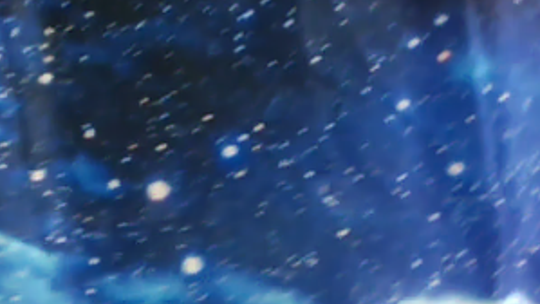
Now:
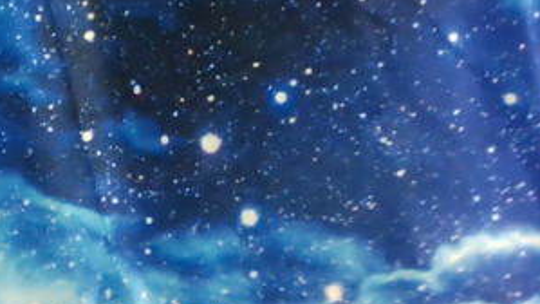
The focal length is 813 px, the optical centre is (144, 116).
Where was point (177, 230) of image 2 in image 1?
[122, 273]
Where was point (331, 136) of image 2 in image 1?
[277, 192]
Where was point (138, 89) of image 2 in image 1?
[90, 133]
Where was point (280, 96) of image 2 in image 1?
[229, 150]
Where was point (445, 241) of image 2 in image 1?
[383, 303]
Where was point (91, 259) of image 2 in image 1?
[35, 295]
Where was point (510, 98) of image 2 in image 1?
[456, 168]
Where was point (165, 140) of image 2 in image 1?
[114, 184]
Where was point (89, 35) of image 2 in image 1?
[45, 77]
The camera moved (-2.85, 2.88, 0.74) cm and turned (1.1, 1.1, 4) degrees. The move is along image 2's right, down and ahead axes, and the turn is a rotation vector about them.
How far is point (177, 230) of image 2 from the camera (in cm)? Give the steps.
Same point in image 1: (122, 273)
Lens distortion: small
Without the rotation = (122, 273) rotated by (-1.1, -1.1, -4) degrees = (118, 291)
Disparity in y = 291 - 230 = 61 px
Pixels from centre = 291 - 116 = 175 px
Depth = (focal length · move down - pixels from centre · move ahead) / disparity = (813 · 2.88 - 175 · 0.74) / 61 = (2341.44 - 129.5) / 61 = 2211.94 / 61 = 36.3 cm
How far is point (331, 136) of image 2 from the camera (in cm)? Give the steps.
Same point in image 1: (277, 192)
Lens distortion: small
Without the rotation = (277, 192) rotated by (-1.1, -1.1, -4) degrees = (267, 199)
Disparity in x = 267 - 331 = -64 px
Pixels from centre = 267 - 144 = 123 px
Depth = (focal length · move right - pixels from centre · move ahead) / disparity = (813 · (-2.85) - 123 · 0.74) / (-64) = (-2317.05 - 91.02) / (-64) = -2408.07 / (-64) = 37.6 cm
